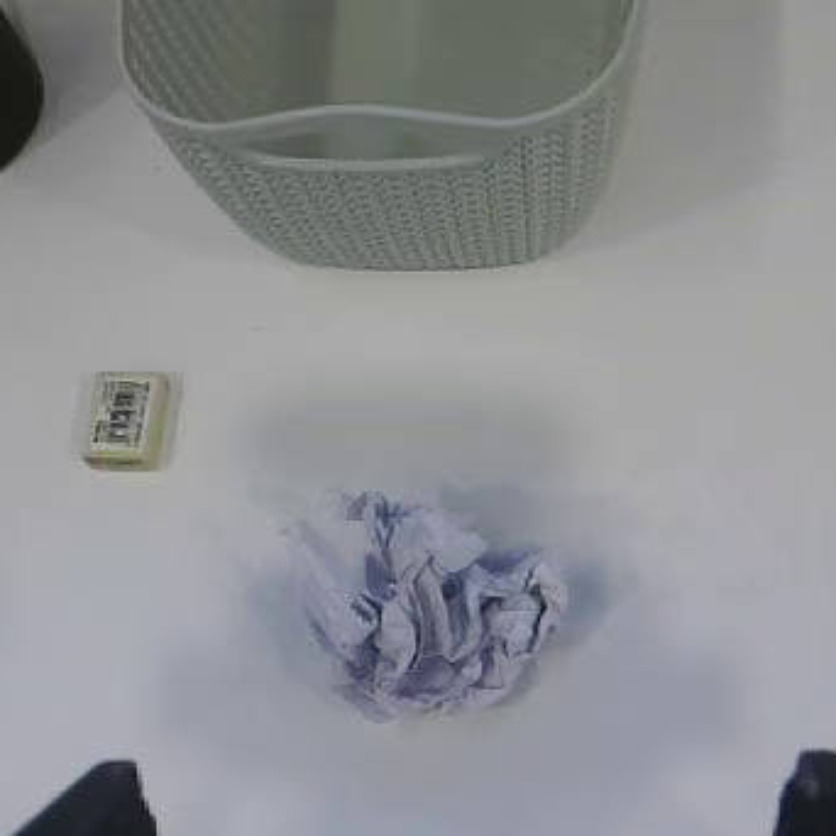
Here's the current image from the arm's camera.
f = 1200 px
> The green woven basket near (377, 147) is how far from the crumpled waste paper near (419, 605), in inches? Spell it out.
five inches
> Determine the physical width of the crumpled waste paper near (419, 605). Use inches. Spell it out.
three inches
